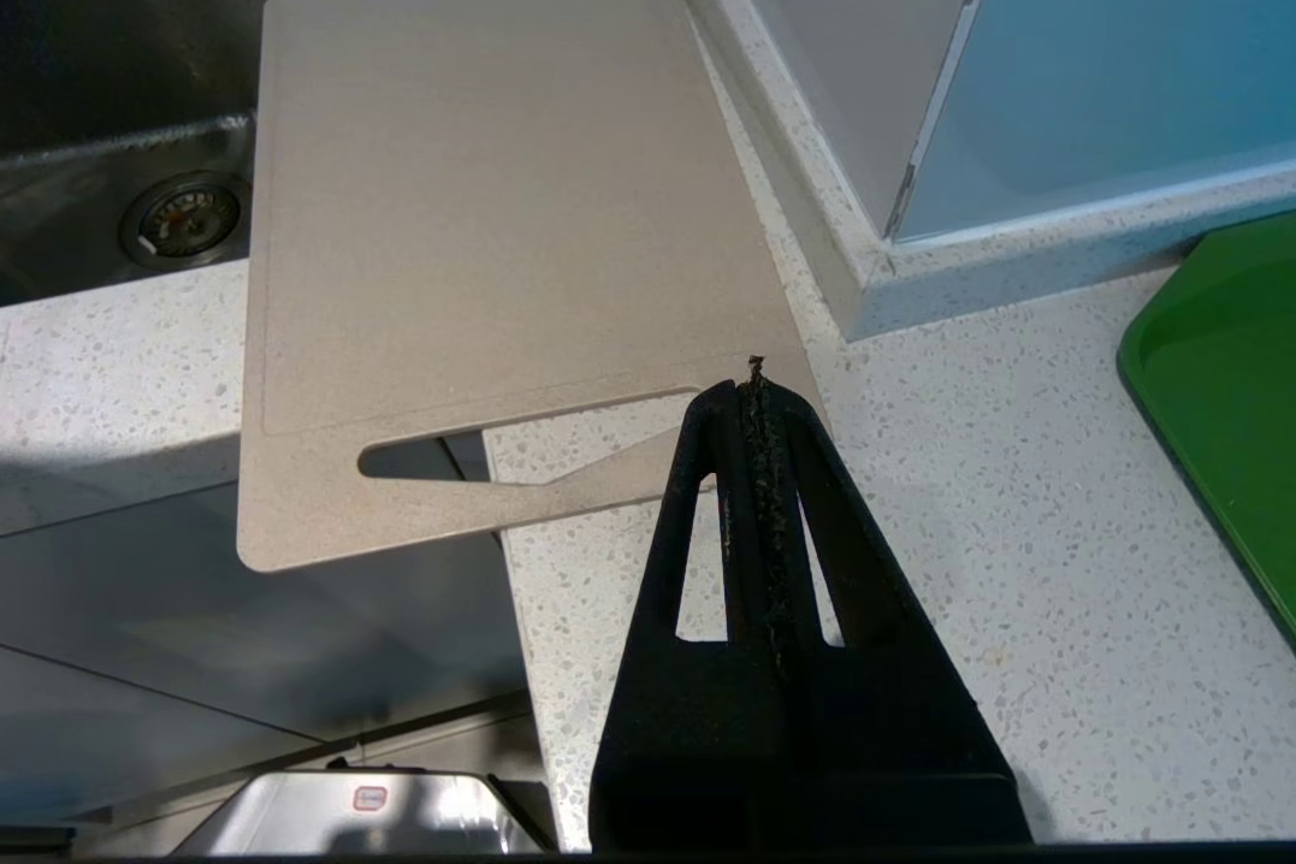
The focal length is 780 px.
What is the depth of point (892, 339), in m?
0.353
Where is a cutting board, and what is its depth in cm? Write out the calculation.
Location: (512, 272)
Edge pixels: (249, 283), (780, 283)
Span in pixels = 780 − 249 = 531 px
True span ≈ 24.9 cm
Depth = focal length × true span / span in pixels = 780 × 24.9 / 531 = 36.6 cm
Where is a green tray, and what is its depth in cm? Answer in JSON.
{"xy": [1282, 342], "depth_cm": 35.4}
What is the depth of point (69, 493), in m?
0.343
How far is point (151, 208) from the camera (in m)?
0.682
